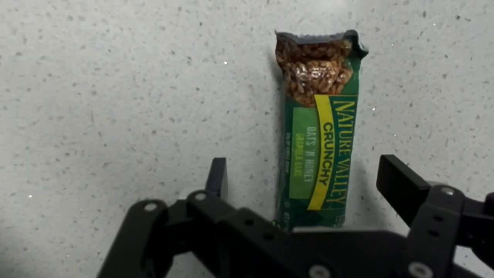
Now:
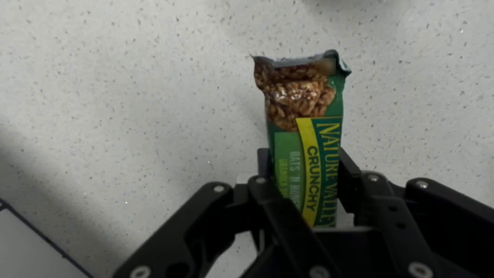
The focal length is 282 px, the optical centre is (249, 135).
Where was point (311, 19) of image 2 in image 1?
out of view
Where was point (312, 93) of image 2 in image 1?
moved
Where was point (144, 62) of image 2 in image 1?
out of view
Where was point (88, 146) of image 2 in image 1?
out of view
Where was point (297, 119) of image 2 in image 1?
moved
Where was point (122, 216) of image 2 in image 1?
[22, 219]
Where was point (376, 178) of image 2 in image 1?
on the gripper
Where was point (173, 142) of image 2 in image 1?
[120, 104]
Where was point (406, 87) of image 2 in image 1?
[461, 54]
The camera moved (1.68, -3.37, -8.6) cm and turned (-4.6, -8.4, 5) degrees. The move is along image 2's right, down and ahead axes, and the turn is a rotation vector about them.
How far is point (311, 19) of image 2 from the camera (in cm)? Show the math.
Same point in image 1: out of view, so can't triangulate
Estimated depth ≈ 22.1 cm
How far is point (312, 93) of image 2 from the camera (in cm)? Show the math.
Same point in image 1: it moved, so can't triangulate
Estimated depth ≈ 13.2 cm
